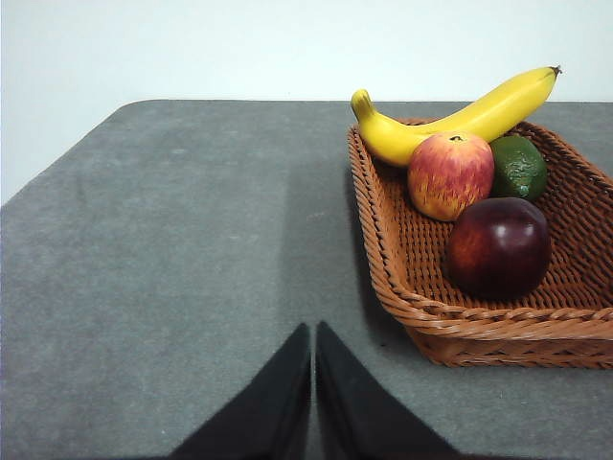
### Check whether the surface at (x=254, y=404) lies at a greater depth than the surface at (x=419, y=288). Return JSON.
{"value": false}

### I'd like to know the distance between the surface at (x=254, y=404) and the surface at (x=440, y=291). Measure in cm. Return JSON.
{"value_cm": 24.0}

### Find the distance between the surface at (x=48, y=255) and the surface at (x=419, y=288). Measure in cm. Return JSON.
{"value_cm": 28.8}

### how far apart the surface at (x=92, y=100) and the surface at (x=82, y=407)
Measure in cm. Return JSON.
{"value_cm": 59.3}

